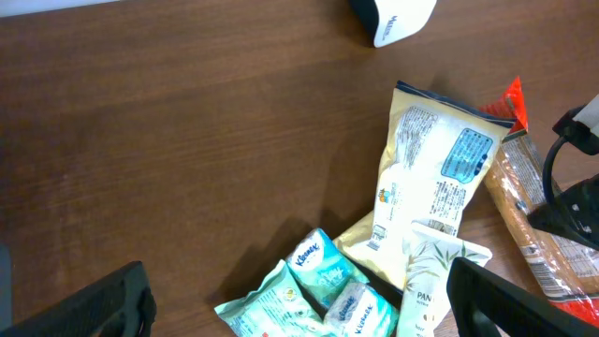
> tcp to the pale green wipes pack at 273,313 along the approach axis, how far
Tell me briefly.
Estimated 128 mm.
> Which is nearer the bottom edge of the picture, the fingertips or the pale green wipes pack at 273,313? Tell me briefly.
The pale green wipes pack at 273,313 is closer to the bottom edge than the fingertips.
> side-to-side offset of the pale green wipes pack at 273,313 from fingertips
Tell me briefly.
25 mm left, more or less.
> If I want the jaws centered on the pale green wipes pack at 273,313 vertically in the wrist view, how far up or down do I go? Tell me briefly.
Approximately 177 mm down.
